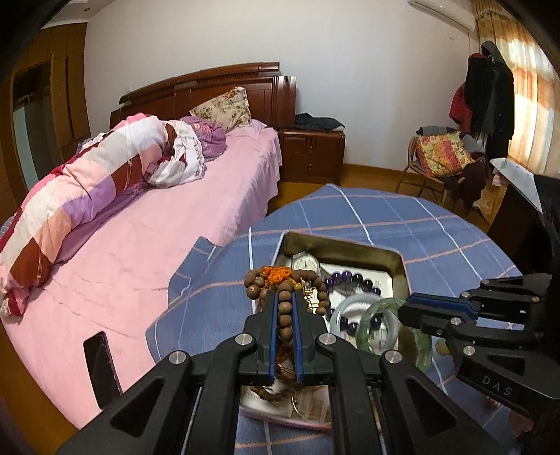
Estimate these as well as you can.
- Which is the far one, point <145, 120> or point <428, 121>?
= point <428, 121>
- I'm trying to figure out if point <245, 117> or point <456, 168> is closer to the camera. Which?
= point <456, 168>
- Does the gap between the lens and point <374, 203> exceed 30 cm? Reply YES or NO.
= YES.
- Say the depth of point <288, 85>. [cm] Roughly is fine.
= 141
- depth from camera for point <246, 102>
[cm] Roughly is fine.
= 145
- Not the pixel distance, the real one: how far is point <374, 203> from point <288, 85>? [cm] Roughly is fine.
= 157
